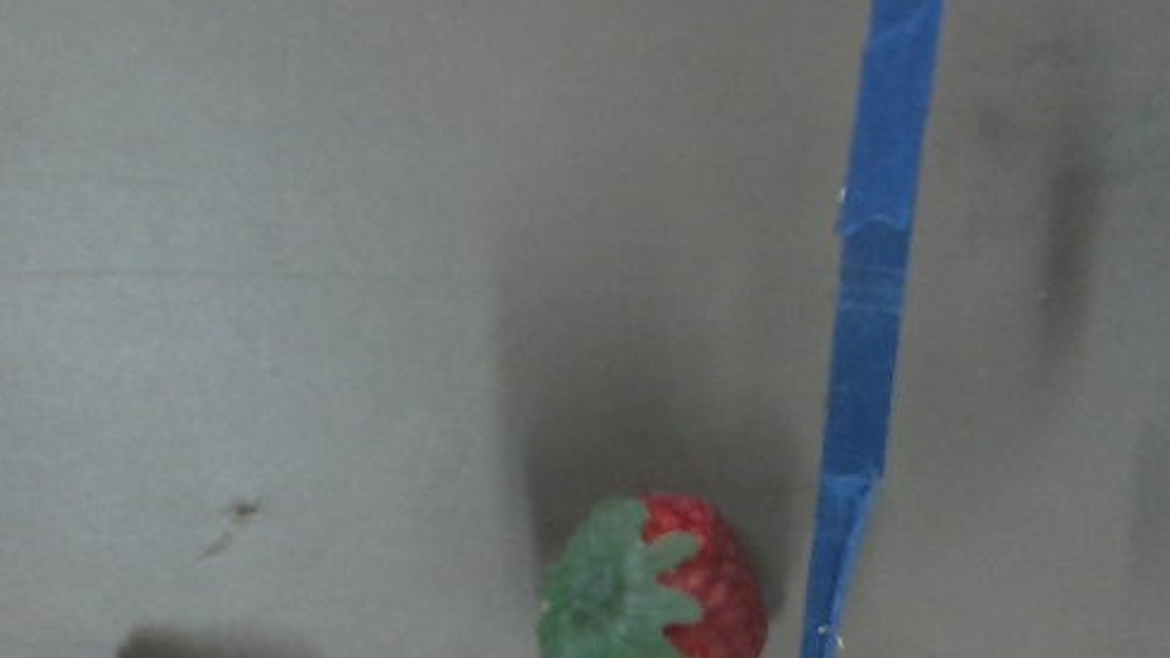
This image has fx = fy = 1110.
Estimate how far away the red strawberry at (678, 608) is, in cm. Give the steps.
True size ≈ 3.1 cm
Edge pixels: (544, 608), (764, 608)
Apparent size = 764 - 544 = 220 px
Depth = focal length · true size / apparent size = 1110 · 3.1 / 220 = 15.6 cm
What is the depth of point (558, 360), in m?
0.165
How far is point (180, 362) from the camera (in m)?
0.163
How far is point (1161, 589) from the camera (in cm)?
18.1
